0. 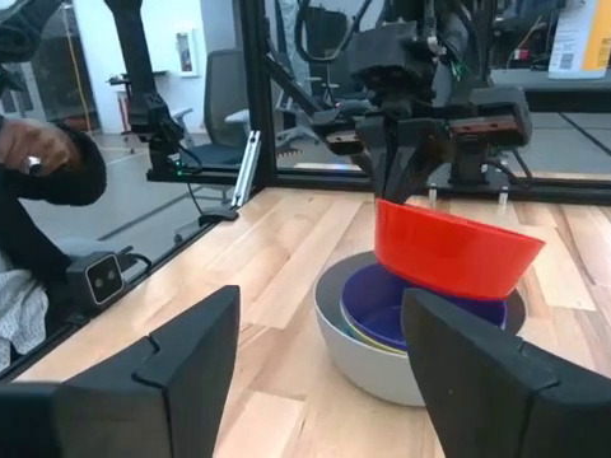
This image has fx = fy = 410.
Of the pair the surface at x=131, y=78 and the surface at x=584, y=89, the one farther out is the surface at x=584, y=89.
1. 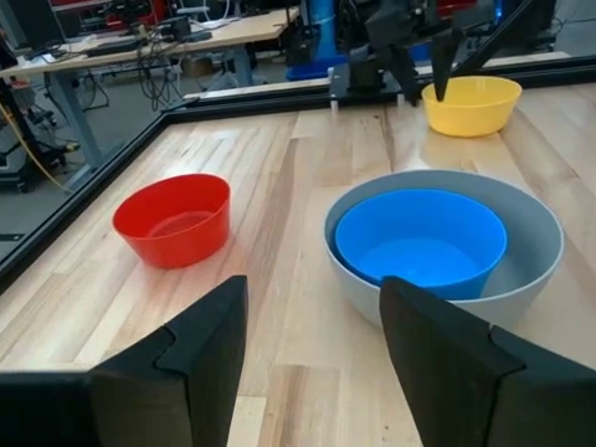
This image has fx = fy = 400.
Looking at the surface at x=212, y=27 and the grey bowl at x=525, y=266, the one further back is the surface at x=212, y=27.
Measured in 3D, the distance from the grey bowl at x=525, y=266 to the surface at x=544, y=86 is 17.8 in.
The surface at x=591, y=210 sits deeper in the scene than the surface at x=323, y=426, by 5.1 in.
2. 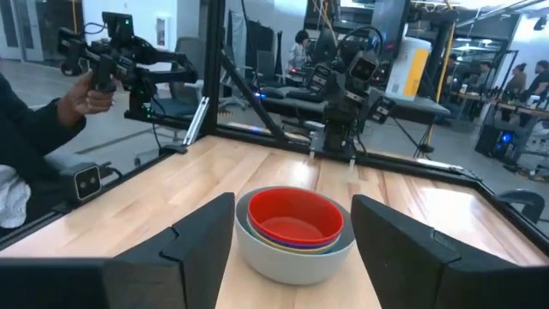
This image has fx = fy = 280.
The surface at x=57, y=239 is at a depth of 13.3 in.
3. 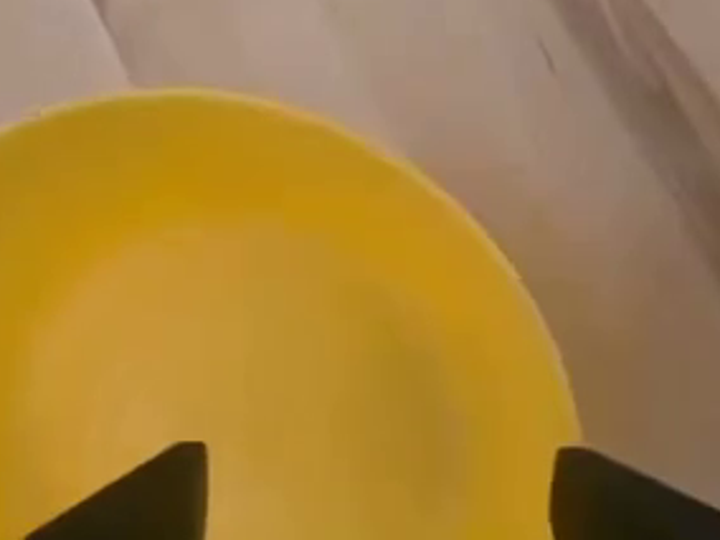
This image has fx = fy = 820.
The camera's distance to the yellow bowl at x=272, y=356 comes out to 6.7 in.
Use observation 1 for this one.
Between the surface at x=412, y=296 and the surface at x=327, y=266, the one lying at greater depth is the surface at x=327, y=266.
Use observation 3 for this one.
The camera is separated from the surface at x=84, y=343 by 6.8 in.
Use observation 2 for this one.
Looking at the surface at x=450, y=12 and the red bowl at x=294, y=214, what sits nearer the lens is the red bowl at x=294, y=214.
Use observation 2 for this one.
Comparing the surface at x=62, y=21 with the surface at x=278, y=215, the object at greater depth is the surface at x=62, y=21.
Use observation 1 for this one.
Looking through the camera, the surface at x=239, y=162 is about 21.9 in away.
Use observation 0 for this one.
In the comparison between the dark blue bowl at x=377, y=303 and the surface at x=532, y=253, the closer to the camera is the surface at x=532, y=253.
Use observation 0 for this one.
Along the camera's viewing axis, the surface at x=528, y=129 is 12.8 in out.
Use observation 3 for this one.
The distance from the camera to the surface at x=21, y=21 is 7.9 in.
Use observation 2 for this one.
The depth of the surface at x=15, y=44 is 157.5 in.
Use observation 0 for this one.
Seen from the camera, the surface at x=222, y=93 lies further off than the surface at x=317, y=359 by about 81.2 in.
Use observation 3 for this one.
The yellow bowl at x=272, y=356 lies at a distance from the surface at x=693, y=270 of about 3.2 in.
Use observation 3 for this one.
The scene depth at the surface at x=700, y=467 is 5.5 in.
